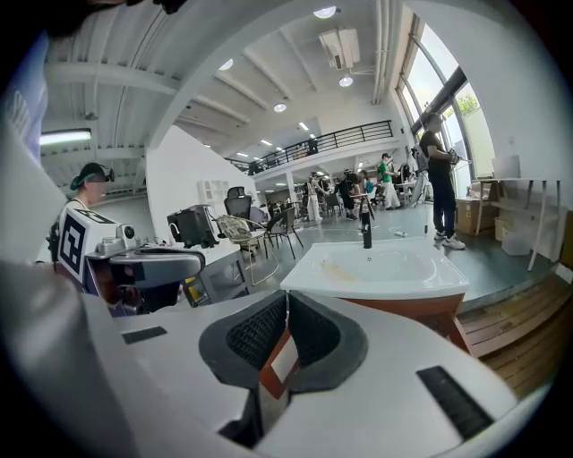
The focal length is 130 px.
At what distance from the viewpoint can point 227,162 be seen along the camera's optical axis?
14.543 ft

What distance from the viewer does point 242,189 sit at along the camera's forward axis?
2018 mm

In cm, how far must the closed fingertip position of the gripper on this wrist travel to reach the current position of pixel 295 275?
42.9

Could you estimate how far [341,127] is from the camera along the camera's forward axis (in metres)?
5.202

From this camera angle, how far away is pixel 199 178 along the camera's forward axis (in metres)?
3.399

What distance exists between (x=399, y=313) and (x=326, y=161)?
6.458m

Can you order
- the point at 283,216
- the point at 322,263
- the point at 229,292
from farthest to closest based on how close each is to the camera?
the point at 283,216, the point at 229,292, the point at 322,263

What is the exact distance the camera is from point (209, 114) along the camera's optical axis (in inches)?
193.92

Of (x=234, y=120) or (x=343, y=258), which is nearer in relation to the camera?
(x=343, y=258)

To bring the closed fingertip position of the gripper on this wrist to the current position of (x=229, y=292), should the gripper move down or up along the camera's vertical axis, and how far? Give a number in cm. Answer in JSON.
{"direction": "down", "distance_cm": 50.3}

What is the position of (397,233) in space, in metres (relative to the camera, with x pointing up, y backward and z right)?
(-0.159, -1.782, 1.704)

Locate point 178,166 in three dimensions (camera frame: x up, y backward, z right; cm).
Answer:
(148.1, -279.2, -284.2)

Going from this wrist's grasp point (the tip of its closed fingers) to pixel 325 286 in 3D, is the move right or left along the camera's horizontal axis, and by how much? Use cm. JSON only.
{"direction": "right", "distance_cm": 12.5}

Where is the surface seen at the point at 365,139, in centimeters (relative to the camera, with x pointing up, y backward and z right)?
(371.7, -488.3, 339.6)

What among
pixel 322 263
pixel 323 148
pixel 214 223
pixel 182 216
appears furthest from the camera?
pixel 323 148

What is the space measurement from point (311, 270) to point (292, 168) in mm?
6547

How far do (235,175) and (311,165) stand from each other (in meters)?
3.437

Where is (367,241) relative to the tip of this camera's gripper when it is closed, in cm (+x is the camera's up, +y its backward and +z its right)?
(-3.0, -48.7, 38.8)

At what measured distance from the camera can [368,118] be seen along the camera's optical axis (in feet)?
14.872

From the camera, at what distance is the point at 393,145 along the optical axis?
4256mm

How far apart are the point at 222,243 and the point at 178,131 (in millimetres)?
4078

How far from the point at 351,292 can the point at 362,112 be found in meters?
7.327

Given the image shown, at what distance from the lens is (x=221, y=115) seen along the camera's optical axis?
17.174ft

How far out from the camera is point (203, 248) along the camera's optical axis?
47.52 inches

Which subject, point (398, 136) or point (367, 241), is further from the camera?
point (398, 136)

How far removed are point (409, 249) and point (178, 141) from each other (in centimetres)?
479.4

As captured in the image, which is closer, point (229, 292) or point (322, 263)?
point (322, 263)
